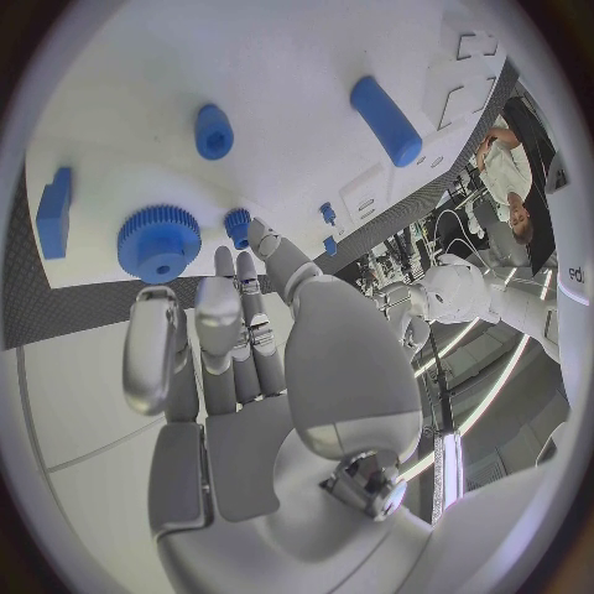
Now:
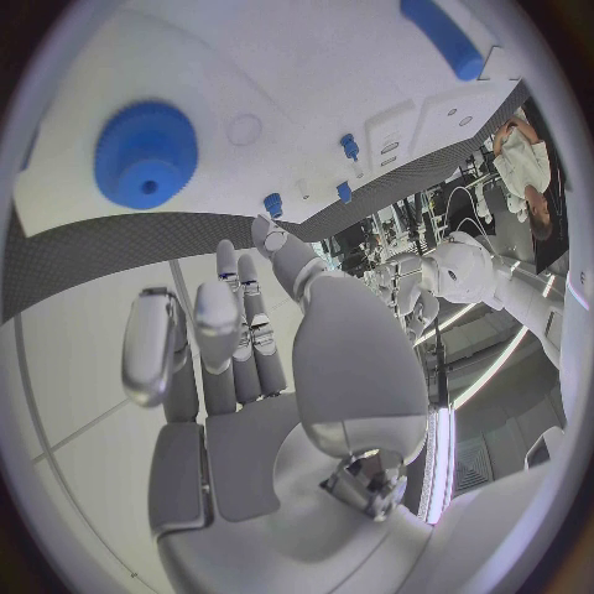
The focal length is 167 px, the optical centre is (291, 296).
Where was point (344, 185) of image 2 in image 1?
[330, 238]
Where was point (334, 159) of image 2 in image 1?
[316, 223]
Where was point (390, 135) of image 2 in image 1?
[364, 195]
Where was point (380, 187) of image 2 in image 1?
[365, 233]
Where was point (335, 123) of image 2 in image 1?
[313, 196]
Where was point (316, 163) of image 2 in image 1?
[300, 229]
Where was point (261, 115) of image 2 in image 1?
[249, 207]
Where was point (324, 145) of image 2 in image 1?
[306, 215]
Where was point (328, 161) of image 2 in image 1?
[311, 225]
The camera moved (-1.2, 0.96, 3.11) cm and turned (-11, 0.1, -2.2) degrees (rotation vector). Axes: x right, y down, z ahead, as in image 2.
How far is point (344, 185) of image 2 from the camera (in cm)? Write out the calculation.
In image 1: (330, 238)
Lens distortion: too large to triangulate
Estimated depth ≈ 23.1 cm
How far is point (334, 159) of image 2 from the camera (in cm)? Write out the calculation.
In image 1: (316, 223)
Lens distortion: too large to triangulate
Estimated depth ≈ 16.3 cm
